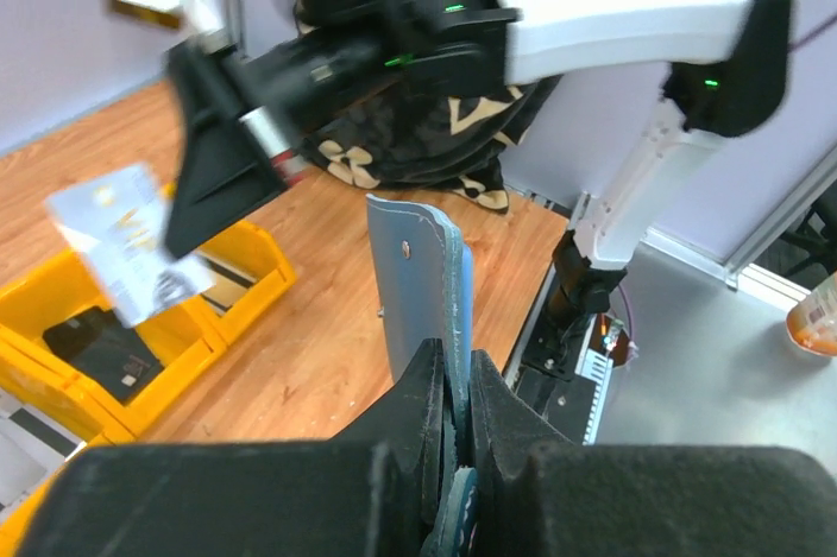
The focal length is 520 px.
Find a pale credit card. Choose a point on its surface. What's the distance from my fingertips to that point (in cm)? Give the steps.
Where the fingertips would meet: at (460, 354), depth ~ 14.9 cm
Pale credit card: at (108, 210), depth ~ 29.9 cm
Ahead = object depth - fingertip depth = 29.9 - 14.9 = 15.0 cm
Right of the fingertips ~ -20.8 cm
Down from the fingertips ~ -6.5 cm
Total distance = sqrt(ahead**2 + right**2 + down**2) = sqrt(15.0**2 + (-20.8)**2 + (-6.5)**2) = 26.5 cm
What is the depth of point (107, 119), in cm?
75.1
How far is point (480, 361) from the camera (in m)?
0.13
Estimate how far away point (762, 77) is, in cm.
39.8
